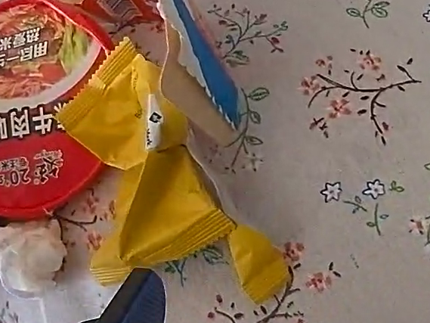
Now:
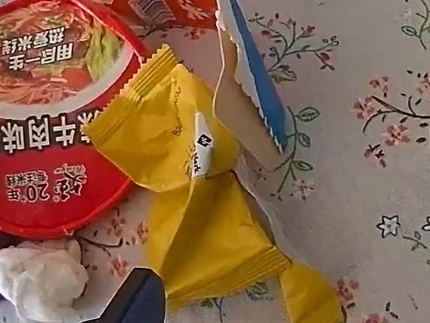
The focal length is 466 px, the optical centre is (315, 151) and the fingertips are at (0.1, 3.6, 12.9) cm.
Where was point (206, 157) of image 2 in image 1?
[157, 132]
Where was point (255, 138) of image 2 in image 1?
[206, 116]
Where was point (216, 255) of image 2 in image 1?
[170, 220]
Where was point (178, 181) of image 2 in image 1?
[140, 158]
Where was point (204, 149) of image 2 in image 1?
[155, 125]
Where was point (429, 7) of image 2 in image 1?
out of view
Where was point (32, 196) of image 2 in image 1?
[15, 180]
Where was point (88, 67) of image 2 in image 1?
[62, 62]
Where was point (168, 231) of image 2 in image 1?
[129, 201]
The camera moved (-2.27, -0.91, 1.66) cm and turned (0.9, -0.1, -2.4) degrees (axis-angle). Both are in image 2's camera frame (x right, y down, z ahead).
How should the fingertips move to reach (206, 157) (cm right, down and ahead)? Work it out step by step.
Match in image 1: (157, 132)
Lens distortion: too large to triangulate
Depth ≈ 15.2 cm
Right of the camera = (x - centre x) × depth / focal length = (206 - 315) × 15.2 / 466 = -3.6 cm
Down from the camera = (y - centre y) × depth / focal length = (157 - 151) × 15.2 / 466 = 0.2 cm
Offset = (right, down, depth) - fingertips = (-3.6, 0.2, 15.2) - (0.1, 3.6, 12.9) = (-3.7, -3.4, 2.3) cm
Between the fingers? no
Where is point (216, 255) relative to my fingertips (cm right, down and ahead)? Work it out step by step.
Match in image 1: (170, 220)
Lens distortion: too large to triangulate
Depth ≈ 15.5 cm
Right of the camera ≈ -3.4 cm
Down from the camera ≈ 3.6 cm
Offset = (right, down, depth) - fingertips = (-3.4, 3.6, 15.5) - (0.1, 3.6, 12.9) = (-3.5, 0.0, 2.6) cm
Between the fingers? no
